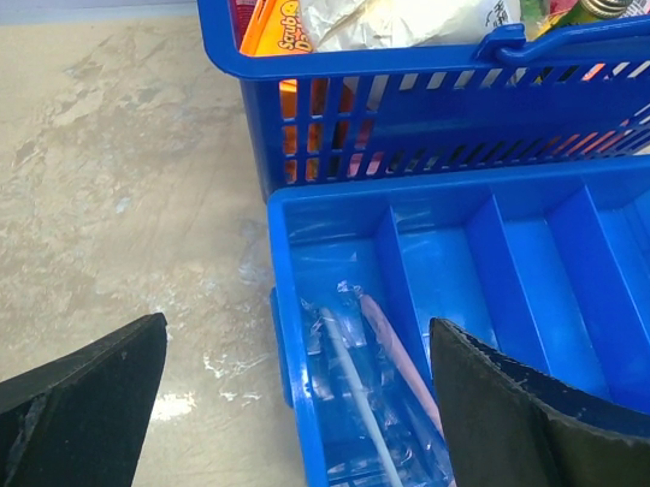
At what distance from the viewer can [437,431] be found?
279 mm

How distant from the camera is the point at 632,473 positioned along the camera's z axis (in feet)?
0.17

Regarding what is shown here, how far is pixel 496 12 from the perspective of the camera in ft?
0.75

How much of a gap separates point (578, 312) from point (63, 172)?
450 millimetres

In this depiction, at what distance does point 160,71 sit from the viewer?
0.44 m

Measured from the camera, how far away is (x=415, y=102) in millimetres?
272

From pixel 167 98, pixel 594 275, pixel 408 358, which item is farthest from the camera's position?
pixel 167 98

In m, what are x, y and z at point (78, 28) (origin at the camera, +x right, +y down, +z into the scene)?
(-0.237, -0.208, 0.449)

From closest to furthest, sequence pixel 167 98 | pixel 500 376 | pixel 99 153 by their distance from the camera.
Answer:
pixel 500 376 < pixel 99 153 < pixel 167 98

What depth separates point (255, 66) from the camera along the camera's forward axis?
211mm

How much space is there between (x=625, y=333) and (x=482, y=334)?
103 mm

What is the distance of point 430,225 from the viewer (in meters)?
0.39

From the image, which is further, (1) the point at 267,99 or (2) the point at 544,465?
(1) the point at 267,99

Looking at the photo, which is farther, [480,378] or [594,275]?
[594,275]

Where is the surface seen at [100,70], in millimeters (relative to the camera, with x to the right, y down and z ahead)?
(-209, -161, 434)

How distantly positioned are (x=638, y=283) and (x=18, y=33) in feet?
2.02

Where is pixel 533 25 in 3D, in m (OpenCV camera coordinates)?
(0.157, -0.164, 0.353)

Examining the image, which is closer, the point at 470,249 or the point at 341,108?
the point at 341,108

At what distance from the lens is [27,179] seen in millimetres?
383

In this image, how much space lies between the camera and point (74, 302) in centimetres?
35.0

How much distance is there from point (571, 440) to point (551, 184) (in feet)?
1.10

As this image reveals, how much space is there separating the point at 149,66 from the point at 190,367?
0.934ft

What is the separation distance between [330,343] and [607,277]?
22.1cm
